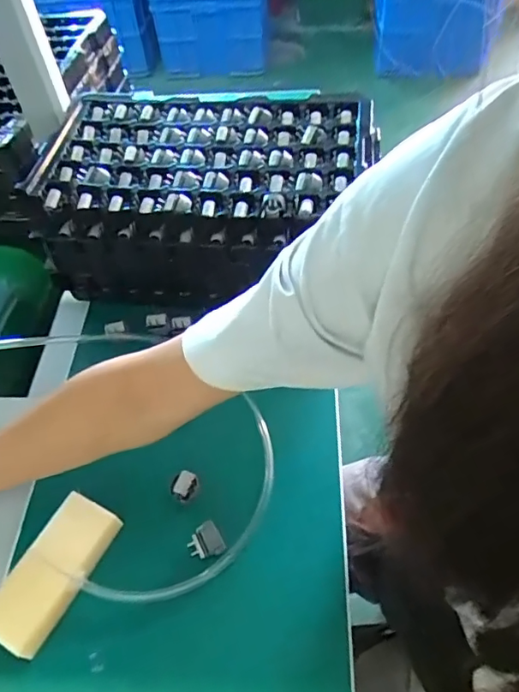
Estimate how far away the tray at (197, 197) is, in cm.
60.6
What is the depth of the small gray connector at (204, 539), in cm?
45.0
